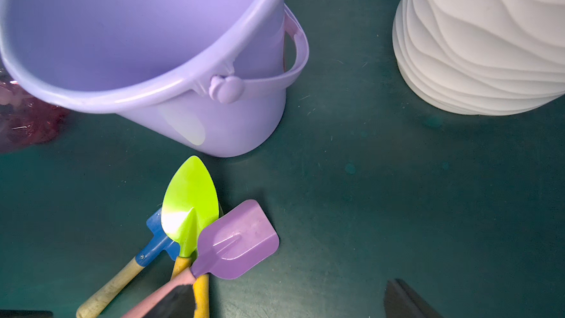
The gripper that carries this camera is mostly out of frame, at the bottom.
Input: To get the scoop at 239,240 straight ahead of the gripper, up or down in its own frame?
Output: Move the gripper down.
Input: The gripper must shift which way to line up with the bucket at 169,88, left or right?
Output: My answer: left.
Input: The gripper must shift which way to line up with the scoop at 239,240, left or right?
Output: My answer: left.
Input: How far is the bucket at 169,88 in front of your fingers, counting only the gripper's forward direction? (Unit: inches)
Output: It's 2.3 in.
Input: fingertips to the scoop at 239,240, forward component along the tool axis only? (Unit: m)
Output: That'd be 0.139 m.
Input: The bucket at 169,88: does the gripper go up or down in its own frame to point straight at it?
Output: It's up in the gripper's frame.
